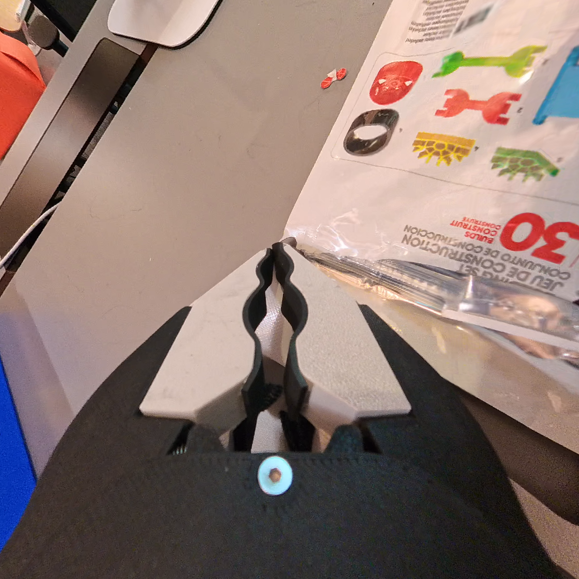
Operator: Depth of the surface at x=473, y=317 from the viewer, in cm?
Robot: That's 10.5 centimeters.
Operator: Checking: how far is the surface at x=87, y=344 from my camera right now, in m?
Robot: Somewhere near 0.201 meters.
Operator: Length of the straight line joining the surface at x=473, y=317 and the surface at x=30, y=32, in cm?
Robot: It's about 162.9 centimeters.
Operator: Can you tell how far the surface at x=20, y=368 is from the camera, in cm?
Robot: Roughly 23.1 centimeters.
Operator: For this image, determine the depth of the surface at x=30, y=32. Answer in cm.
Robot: I'd estimate 94.8 centimeters.
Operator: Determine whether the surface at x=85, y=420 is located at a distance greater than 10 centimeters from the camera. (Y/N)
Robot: N.
